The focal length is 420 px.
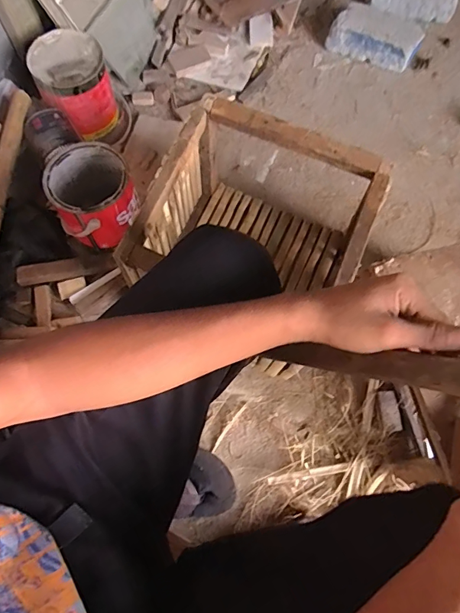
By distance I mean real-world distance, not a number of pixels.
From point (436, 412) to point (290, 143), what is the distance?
0.441 m

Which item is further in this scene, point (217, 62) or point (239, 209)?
point (217, 62)

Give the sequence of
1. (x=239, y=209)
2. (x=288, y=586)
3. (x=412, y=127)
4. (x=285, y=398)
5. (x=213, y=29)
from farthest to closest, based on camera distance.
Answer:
(x=213, y=29) → (x=412, y=127) → (x=239, y=209) → (x=285, y=398) → (x=288, y=586)

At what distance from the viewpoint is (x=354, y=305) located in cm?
33.5

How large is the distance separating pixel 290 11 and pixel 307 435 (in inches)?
41.67

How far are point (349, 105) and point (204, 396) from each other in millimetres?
880

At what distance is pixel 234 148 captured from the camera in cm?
98.5

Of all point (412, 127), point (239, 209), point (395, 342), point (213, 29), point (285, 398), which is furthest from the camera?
point (213, 29)

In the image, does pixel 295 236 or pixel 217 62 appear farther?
pixel 217 62

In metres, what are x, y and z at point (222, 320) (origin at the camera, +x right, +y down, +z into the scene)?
(-0.006, 0.012, 0.348)

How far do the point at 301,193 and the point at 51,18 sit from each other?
0.661 metres

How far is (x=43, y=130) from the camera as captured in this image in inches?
34.14

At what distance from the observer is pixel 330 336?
34.0cm

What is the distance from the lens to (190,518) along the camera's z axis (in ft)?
2.347

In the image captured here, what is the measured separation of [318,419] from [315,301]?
0.478m

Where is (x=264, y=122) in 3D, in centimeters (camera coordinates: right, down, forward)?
(5.3, -28.5, 65.6)

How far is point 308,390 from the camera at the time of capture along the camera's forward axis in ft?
2.541

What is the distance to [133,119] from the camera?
1.003 metres

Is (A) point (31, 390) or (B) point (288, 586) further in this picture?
(B) point (288, 586)

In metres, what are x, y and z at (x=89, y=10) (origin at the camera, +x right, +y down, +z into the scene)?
(-0.316, -0.664, 0.952)

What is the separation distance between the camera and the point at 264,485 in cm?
73.5

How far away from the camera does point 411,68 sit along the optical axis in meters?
1.056

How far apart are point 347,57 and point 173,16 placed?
18.01 inches
